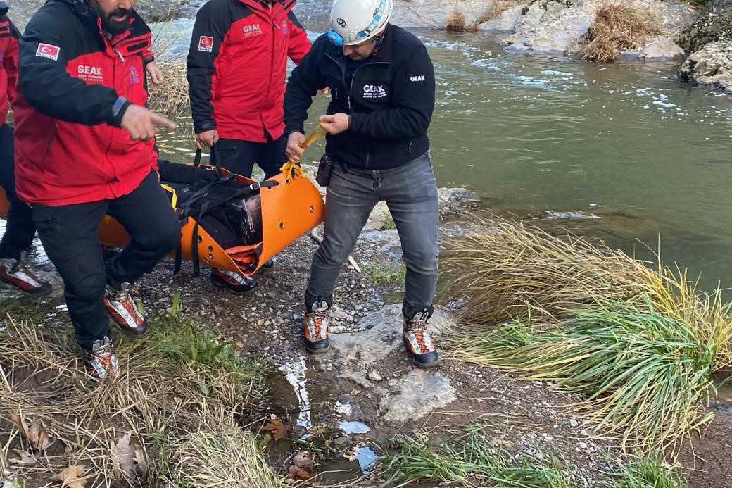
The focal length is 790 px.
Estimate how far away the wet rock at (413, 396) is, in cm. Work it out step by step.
Opposite edges: (381, 410), (449, 379)
Physical size ≈ 33.8 cm
Size in pixels = √((449 - 381)² + (410 - 379)²) = 75 px
Depth = focal length × physical size / size in pixels = 790 × 33.8 / 75 = 356.0 cm
